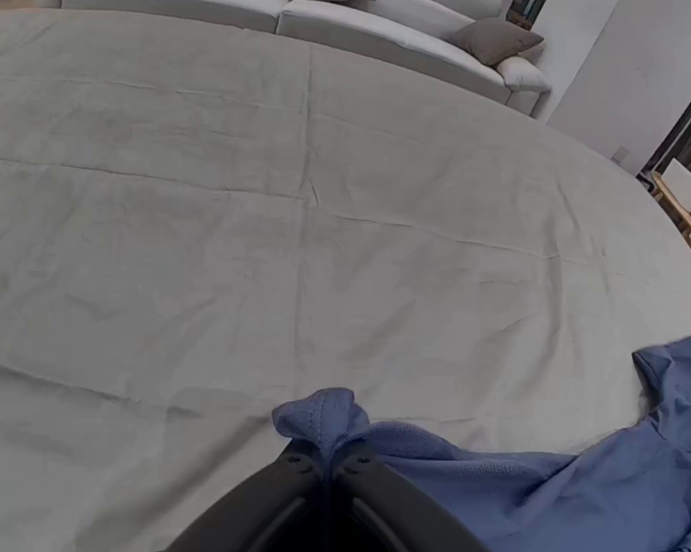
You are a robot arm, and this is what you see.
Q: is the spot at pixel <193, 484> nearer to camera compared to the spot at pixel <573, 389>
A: Yes.
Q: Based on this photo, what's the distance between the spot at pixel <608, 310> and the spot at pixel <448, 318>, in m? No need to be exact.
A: 0.28
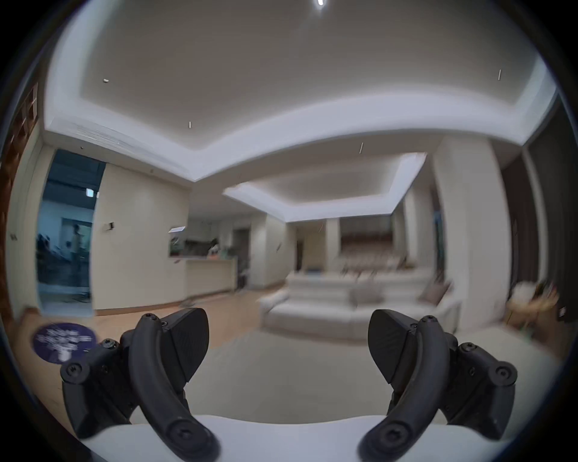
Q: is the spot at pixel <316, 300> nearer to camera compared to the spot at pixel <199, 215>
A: Yes.
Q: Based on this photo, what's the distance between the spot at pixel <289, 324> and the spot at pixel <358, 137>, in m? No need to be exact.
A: 2.46
